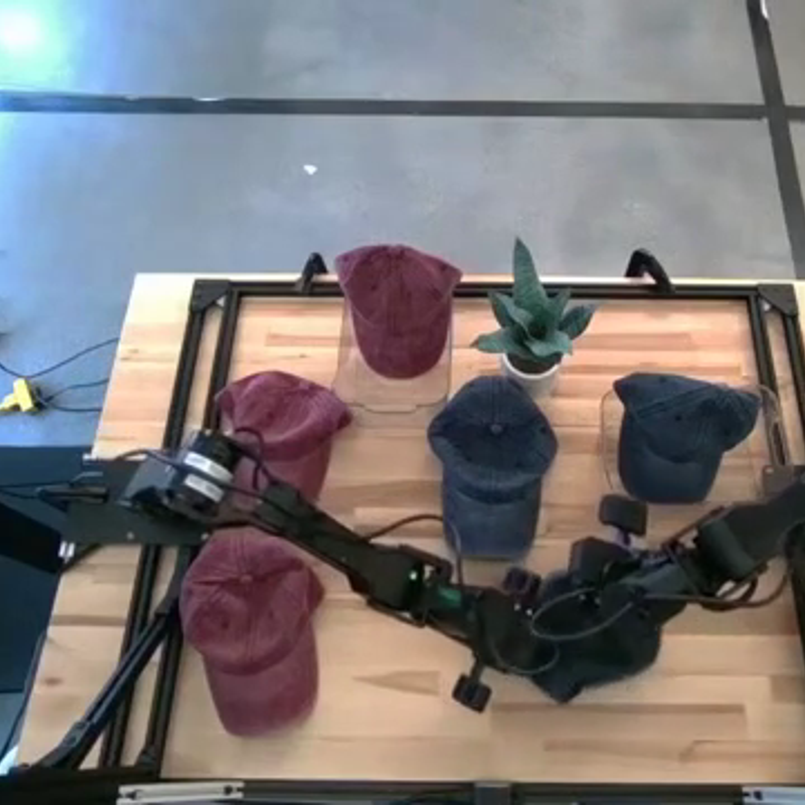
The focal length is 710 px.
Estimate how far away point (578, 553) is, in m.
0.777
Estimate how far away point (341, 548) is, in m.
0.754
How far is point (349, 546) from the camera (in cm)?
76.3
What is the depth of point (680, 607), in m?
0.699
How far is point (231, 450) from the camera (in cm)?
72.4
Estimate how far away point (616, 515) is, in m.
0.834
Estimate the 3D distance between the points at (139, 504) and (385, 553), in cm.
35.0
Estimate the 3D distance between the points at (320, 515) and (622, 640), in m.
0.362
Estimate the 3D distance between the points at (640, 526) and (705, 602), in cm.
17.0
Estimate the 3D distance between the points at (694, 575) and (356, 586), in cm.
36.5
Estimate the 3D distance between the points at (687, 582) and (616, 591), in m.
0.071
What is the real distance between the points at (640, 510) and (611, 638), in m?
0.156
